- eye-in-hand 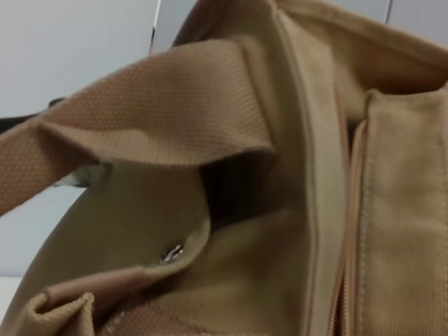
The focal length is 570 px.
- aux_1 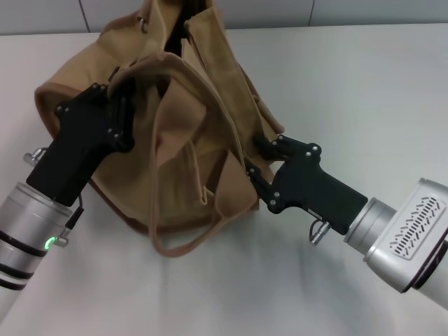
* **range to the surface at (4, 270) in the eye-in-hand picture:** 80.1cm
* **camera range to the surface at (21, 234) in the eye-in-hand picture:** 81.4cm
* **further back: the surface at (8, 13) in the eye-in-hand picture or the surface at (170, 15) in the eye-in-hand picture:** the surface at (170, 15) in the eye-in-hand picture
